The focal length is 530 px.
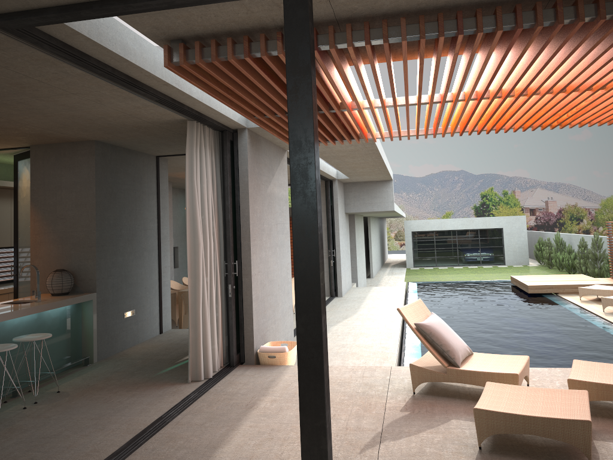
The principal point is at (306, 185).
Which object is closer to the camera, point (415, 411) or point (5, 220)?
point (415, 411)

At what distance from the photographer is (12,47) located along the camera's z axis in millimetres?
3575

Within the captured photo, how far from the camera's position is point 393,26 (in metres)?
3.28

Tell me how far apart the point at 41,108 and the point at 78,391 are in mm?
3014

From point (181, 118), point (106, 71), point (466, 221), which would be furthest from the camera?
point (466, 221)

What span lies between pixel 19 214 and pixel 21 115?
2.94 metres

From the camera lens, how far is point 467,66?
3798 millimetres

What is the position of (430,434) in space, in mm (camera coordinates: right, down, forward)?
(982, 1968, 4184)

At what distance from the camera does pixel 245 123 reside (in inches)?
265

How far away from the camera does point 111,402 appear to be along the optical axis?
5.25 m

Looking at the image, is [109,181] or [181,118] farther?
[109,181]

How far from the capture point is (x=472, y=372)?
4901mm

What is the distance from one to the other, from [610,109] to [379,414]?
3.92 m

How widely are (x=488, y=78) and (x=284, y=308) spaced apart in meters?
5.10

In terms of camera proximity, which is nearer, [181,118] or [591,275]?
[181,118]

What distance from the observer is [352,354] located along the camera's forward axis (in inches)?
318

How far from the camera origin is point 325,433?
2.37m

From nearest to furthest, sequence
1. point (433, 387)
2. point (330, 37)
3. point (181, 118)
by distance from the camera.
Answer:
1. point (330, 37)
2. point (433, 387)
3. point (181, 118)

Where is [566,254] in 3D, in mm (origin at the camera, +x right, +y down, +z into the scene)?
(11546, 3047, 23482)

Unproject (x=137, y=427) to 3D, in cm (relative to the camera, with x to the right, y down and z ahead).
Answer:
(-145, 208, 455)

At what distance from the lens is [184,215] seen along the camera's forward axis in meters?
16.2

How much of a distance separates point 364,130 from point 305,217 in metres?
4.41

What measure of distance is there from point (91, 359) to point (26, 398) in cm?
140
